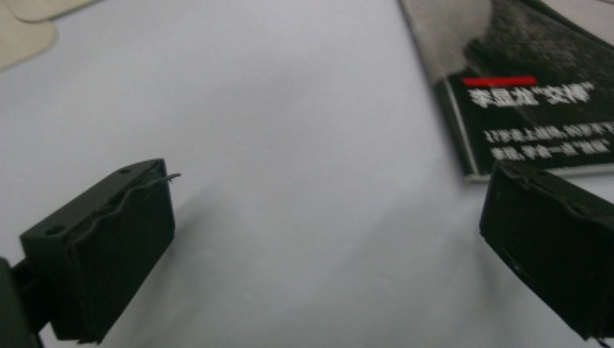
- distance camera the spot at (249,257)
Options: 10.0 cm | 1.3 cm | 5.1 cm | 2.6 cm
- 10.0 cm
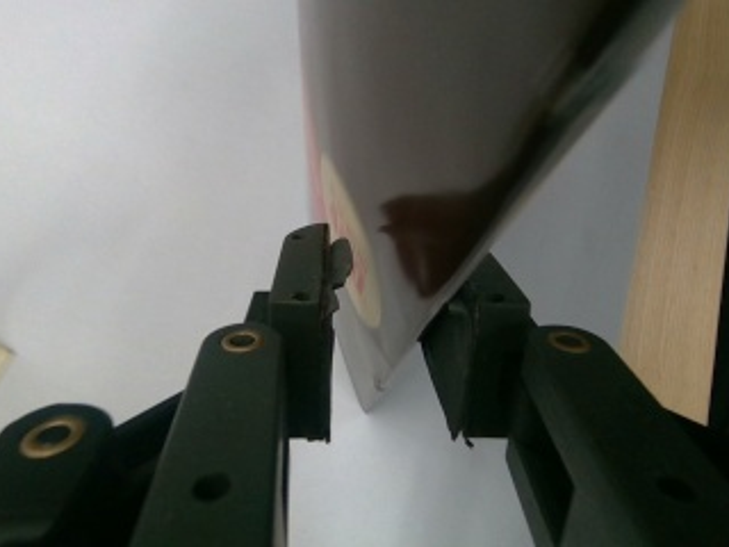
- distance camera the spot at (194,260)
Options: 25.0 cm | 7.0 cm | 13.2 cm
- 25.0 cm
